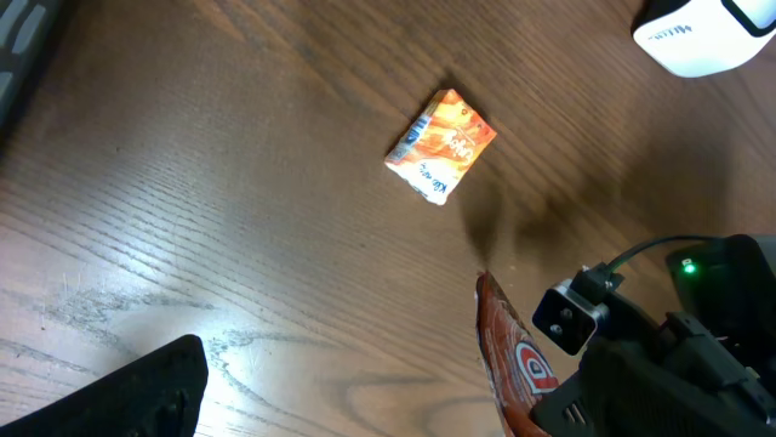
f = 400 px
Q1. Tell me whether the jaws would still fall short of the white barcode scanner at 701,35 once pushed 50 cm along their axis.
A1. No.

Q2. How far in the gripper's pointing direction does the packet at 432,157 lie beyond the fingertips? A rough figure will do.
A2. Close to 21 cm.

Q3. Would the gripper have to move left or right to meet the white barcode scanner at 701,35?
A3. It's right for the white barcode scanner at 701,35.

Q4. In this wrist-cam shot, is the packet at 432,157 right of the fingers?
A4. Yes.

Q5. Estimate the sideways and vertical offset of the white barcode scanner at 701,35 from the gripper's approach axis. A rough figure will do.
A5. Shift 25 cm right and 7 cm up.

